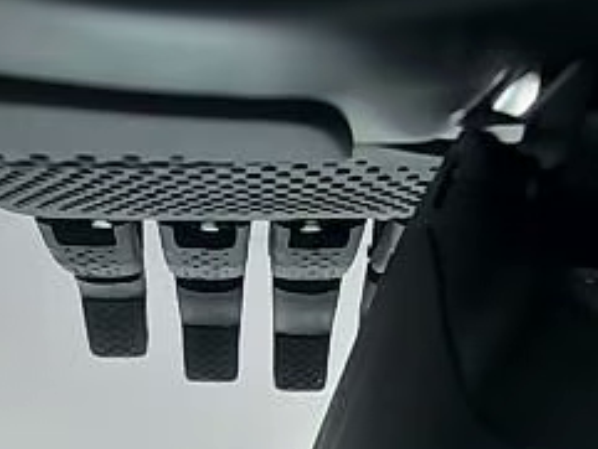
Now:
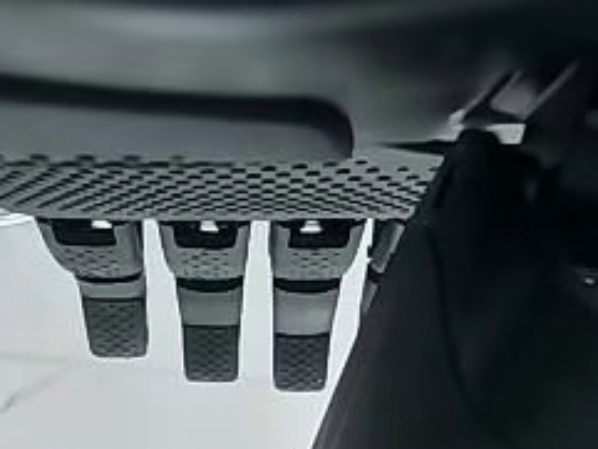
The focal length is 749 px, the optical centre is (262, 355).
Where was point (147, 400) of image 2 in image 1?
hidden
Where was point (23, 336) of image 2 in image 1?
out of view
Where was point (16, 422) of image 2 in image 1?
out of view
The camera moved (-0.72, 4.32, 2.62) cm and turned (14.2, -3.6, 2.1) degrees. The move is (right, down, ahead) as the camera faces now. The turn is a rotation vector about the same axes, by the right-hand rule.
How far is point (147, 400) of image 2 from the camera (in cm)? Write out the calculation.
In image 1: hidden, so can't triangulate
Depth by eye: about 74.7 cm
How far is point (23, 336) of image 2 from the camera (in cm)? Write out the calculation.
In image 1: out of view, so can't triangulate
Depth by eye: about 67.4 cm
